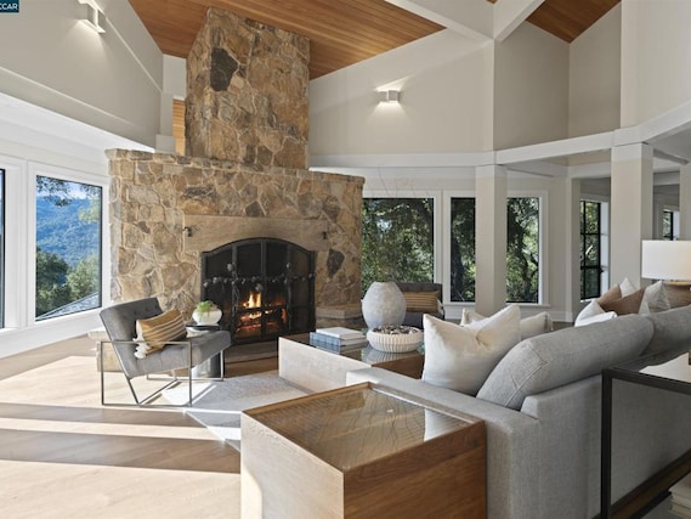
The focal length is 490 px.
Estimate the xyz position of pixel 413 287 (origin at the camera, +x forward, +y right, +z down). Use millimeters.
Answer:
(6064, 841, 344)

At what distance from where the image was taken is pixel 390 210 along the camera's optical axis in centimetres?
847

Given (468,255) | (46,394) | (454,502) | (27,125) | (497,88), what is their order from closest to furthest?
(454,502) < (46,394) < (27,125) < (497,88) < (468,255)

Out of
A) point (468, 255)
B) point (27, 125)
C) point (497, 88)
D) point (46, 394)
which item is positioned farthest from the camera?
point (468, 255)

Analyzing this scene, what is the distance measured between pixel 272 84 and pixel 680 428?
17.8 ft

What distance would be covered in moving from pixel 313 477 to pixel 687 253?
423 centimetres

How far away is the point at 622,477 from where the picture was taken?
6.89 ft

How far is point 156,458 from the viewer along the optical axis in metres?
2.95

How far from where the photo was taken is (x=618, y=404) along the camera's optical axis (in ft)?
6.86

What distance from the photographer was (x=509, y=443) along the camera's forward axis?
1.70 metres

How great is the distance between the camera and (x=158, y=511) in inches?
93.8

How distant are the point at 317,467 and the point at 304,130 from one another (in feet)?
18.1

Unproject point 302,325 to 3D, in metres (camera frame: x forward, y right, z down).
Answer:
(6.25, -0.53, 0.83)

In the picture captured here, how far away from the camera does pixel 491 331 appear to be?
7.15 feet

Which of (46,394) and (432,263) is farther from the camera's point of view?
(432,263)

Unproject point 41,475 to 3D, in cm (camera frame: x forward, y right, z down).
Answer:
(274, -166, 118)

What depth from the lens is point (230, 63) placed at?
5.77 m

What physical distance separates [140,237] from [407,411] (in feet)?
13.4

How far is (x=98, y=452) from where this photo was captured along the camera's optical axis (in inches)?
119

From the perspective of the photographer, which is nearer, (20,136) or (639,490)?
(639,490)

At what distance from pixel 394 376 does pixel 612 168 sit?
14.5 feet

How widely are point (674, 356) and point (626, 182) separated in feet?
12.0

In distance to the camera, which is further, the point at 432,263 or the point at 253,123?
the point at 432,263
